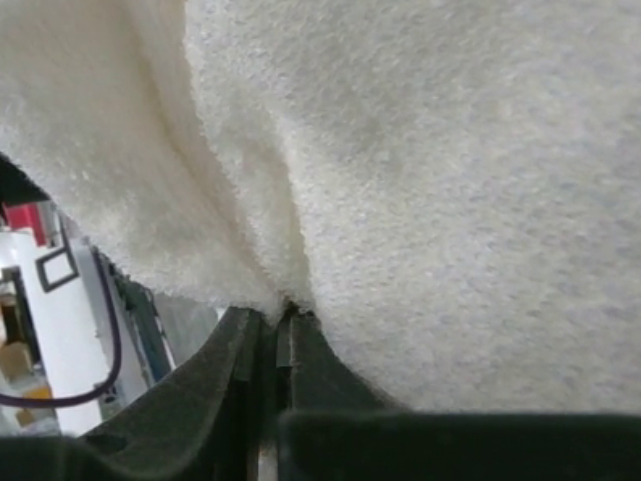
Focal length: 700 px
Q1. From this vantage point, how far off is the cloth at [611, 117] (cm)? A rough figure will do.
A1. 7 cm.

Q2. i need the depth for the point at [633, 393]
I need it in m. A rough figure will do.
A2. 0.08 m.

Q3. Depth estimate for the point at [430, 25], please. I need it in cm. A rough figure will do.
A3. 9 cm.

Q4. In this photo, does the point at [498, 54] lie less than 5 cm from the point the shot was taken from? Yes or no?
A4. No.

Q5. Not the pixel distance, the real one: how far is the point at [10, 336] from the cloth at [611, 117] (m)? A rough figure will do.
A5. 3.46 m.

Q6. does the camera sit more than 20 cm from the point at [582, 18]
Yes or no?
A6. No.

